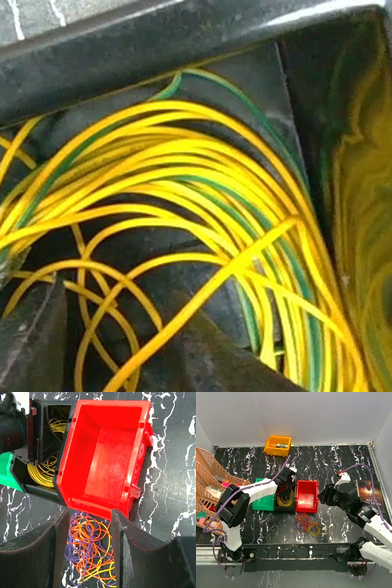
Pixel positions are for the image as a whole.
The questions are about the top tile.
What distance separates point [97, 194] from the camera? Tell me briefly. Depth: 13.7 cm.
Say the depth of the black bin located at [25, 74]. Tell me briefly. Roughly 8.1 cm.
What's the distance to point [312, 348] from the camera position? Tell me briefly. I'd estimate 15.7 cm.
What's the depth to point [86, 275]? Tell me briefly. Around 15.9 cm.
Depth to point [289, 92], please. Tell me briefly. Estimated at 15.2 cm.
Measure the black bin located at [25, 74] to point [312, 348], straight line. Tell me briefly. Roughly 10.7 cm.
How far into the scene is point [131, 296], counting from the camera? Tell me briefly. It's 16.2 cm away.
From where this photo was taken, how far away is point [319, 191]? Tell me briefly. Roughly 15.0 cm from the viewpoint.
